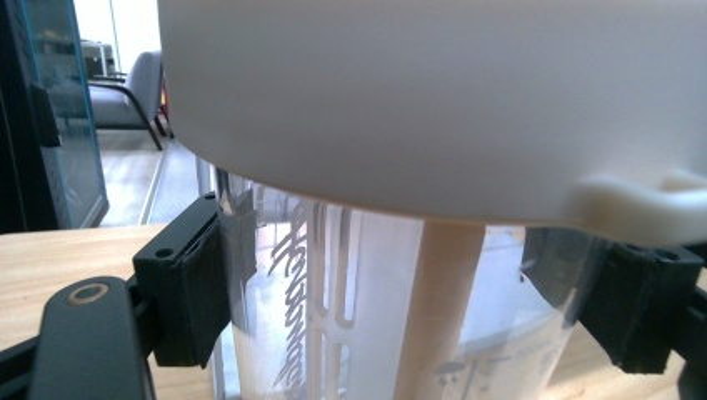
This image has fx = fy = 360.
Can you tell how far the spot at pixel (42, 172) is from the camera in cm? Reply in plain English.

Depth: 110.5 centimeters.

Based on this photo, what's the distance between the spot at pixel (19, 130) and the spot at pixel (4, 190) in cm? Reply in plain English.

Approximately 17.6 centimeters.

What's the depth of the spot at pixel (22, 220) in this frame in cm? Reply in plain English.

It's about 107.6 centimeters away.

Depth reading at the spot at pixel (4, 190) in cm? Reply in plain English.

It's 102.3 centimeters away.

